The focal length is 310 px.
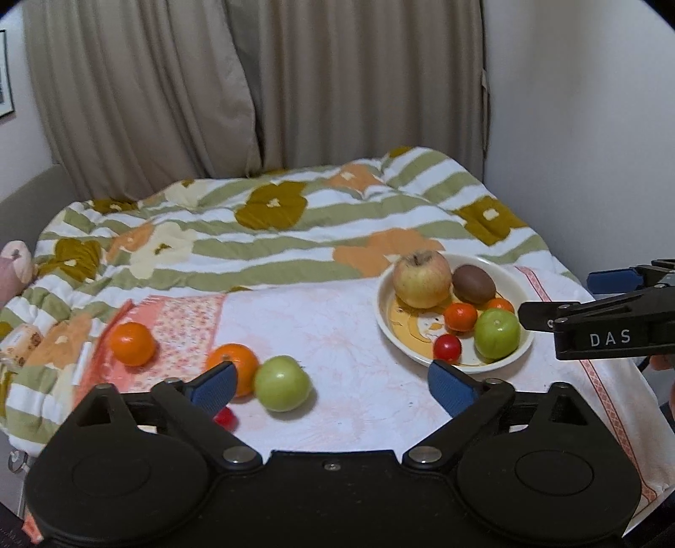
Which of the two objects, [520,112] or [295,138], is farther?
[295,138]

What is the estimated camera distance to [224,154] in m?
1.173

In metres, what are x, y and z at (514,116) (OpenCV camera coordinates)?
(0.737, -0.716, 0.975)

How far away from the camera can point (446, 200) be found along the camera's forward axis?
1.001 m

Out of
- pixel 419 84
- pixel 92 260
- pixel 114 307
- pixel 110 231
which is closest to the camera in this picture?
pixel 114 307

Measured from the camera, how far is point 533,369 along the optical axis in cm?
30.2

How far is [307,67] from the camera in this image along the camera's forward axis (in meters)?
1.051

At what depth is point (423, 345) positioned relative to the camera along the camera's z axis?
34.3cm

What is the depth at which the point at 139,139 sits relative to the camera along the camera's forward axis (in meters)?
1.151

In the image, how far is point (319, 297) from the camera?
427mm

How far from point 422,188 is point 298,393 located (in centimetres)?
97.0

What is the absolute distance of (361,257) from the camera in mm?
785

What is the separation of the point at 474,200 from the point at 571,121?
0.460m

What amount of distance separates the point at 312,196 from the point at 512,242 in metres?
0.610

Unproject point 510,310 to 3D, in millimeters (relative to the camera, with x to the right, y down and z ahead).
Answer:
(208, 21, 328)

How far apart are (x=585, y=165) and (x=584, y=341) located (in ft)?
3.177

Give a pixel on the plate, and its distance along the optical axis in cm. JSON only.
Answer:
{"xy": [525, 340], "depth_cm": 29.5}

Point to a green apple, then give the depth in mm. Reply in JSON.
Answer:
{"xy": [282, 383], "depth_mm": 277}

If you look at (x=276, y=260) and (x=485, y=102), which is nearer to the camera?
(x=276, y=260)
